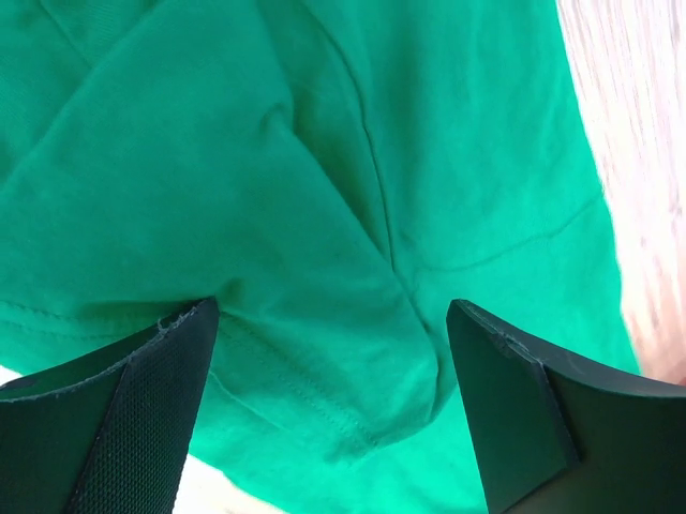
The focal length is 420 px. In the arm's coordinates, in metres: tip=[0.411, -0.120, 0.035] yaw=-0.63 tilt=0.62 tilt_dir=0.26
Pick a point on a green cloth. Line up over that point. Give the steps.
Green cloth: at (344, 166)
Spot straight below the gripper: (323, 298)
Gap right in the image ≈ 0.010 m
Gap up in the image ≈ 0.048 m
Image right, in the arm's axes = (cos(yaw), sin(yaw)) = (cos(-0.63), sin(-0.63)) = (0.808, -0.589)
Image up, in the arm's axes = (-sin(yaw), cos(yaw)) = (0.589, 0.808)
Move = gap right * image right + gap up * image up = 0.010 * (0.808, -0.589) + 0.048 * (0.589, 0.808) = (0.036, 0.033) m
New position = tip + move = (0.411, -0.120) + (0.036, 0.033) = (0.447, -0.087) m
Length of the move = sqrt(0.036^2 + 0.033^2) = 0.049 m
Lined up already (within 0.02 m)? 0.049 >= 0.02, so no
